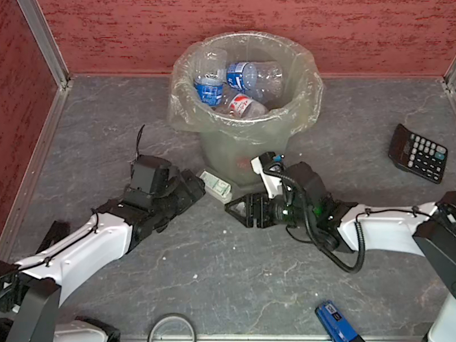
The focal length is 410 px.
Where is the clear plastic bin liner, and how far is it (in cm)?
(297, 102), 80.1 cm
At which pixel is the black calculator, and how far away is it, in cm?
(429, 158), 103.9 cm
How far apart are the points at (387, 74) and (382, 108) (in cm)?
15.6
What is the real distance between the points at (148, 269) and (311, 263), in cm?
35.3
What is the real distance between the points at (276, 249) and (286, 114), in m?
0.324
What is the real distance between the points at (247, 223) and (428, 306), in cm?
41.1
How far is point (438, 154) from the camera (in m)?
1.047
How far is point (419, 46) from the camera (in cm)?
117.8
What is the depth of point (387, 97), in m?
1.194
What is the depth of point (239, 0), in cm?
105.6
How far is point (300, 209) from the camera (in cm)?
71.7
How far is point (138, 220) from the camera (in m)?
0.643
